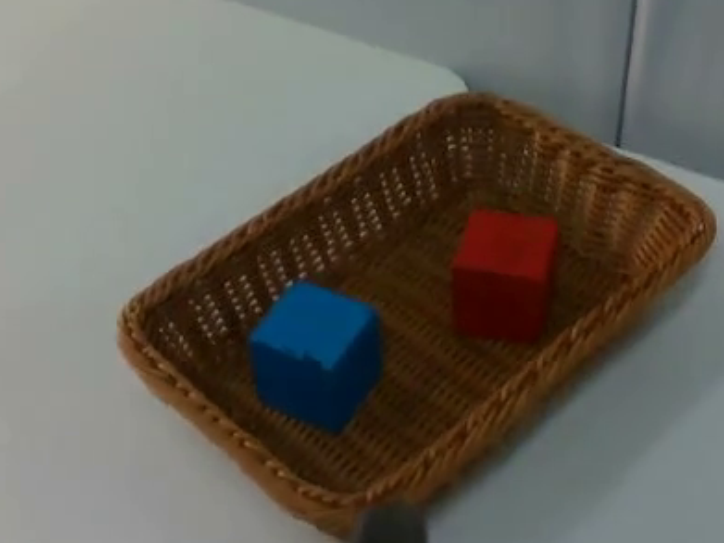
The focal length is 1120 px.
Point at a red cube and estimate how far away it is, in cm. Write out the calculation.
Location: (504, 256)
Edge pixels: (493, 337), (510, 214)
Apparent size = √((510 - 493)² + (337 - 214)²) = 124 px
Physical size ≈ 6.8 cm
Distance = focal length · physical size / apparent size = 1120 · 6.8 / 124 = 61.4 cm
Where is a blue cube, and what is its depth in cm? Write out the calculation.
Location: (319, 343)
Edge pixels: (291, 416), (339, 295)
Apparent size = √((339 - 291)² + (416 - 295)²) = 130 px
Physical size ≈ 6.9 cm
Distance = focal length · physical size / apparent size = 1120 · 6.9 / 130 = 59.4 cm
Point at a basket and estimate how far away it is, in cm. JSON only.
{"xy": [369, 232], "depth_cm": 67.7}
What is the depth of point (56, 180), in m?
0.776
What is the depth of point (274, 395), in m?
0.592
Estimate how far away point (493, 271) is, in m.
0.592
